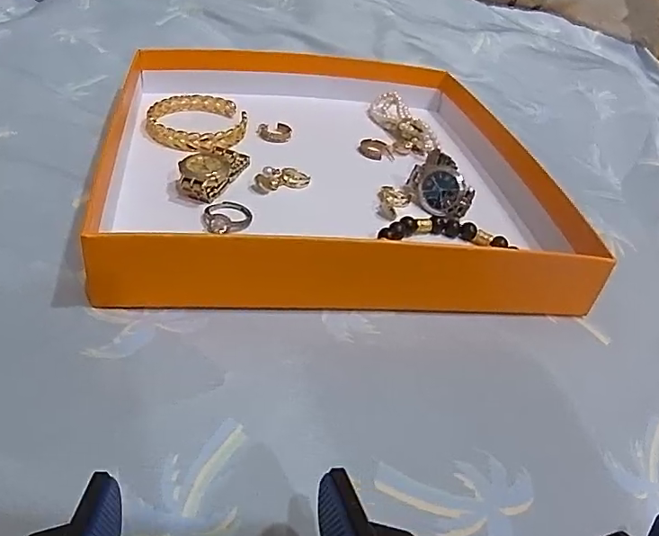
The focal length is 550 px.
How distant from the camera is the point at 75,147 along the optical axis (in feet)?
0.863

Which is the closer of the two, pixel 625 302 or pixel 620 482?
pixel 620 482

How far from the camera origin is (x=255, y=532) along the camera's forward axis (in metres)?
0.128

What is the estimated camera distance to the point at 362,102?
0.361 metres

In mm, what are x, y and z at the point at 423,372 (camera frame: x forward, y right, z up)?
(183, 32, -34)

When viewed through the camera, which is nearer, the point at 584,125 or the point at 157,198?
the point at 157,198

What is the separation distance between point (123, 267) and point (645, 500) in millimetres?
194

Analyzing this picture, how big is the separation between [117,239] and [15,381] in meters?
0.055

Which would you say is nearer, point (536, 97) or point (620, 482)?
point (620, 482)

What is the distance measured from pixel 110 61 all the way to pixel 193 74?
0.080 metres

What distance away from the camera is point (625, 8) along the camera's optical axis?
0.541m

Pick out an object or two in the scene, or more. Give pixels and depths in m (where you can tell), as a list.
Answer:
- braided gold bangle [195, 121]
- gold wristwatch [209, 176]: 0.234 m
- shallow orange cardboard tray [342, 277]: 0.188 m
- black bead bracelet [442, 228]
- blue-faced silver watch [442, 185]: 0.260 m

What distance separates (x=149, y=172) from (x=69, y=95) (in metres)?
0.112

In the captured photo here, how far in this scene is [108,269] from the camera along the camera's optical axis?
0.551 ft

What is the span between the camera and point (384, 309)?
20.2 centimetres

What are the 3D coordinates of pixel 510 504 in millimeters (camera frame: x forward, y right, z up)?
(148, 57, -67)

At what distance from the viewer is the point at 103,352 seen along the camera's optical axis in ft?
0.538

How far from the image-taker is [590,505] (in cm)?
15.2
